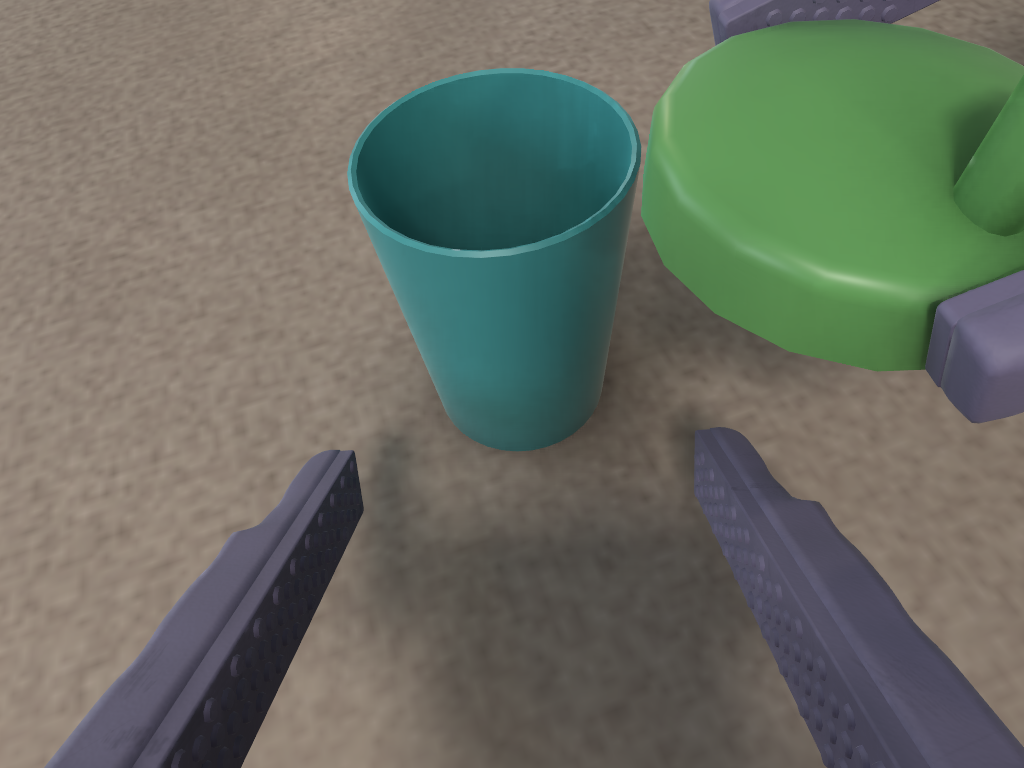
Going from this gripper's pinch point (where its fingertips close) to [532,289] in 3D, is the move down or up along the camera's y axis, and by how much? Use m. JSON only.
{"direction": "up", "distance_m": 0.041}

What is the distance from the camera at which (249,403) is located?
23.2cm

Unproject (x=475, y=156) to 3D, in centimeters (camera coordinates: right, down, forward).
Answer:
(-1.0, -6.3, 18.9)

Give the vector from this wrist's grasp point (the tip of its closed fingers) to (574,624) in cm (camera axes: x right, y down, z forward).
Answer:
(1.3, 4.3, 1.5)

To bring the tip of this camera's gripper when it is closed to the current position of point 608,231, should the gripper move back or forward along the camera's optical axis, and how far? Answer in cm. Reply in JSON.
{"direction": "back", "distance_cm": 2.2}

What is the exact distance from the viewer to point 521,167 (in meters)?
0.19

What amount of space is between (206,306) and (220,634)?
0.18 meters

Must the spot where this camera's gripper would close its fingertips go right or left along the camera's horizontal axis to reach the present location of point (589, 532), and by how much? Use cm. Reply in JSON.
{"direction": "right", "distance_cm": 1.9}

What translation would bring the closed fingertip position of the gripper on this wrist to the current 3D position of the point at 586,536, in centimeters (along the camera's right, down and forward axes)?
(1.8, 2.2, 2.9)

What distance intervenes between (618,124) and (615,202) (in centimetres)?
3.0

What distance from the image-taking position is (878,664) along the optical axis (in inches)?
3.34

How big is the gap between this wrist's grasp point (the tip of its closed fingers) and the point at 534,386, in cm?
2.5

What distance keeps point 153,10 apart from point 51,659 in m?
0.37

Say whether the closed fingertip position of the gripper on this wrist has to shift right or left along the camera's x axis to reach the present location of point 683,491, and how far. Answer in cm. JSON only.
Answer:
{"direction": "right", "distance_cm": 4.7}

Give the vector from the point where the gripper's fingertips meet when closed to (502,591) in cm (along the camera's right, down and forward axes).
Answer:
(-0.6, 3.6, 2.2)

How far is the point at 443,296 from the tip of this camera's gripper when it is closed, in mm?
47

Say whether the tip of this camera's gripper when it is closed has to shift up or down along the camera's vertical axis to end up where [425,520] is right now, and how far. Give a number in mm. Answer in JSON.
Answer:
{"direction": "down", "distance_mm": 19}

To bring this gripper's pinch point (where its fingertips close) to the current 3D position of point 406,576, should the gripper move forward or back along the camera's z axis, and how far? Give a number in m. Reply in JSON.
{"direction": "forward", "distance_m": 0.026}

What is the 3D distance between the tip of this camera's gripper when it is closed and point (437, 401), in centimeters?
6.7

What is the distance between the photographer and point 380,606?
0.620 ft
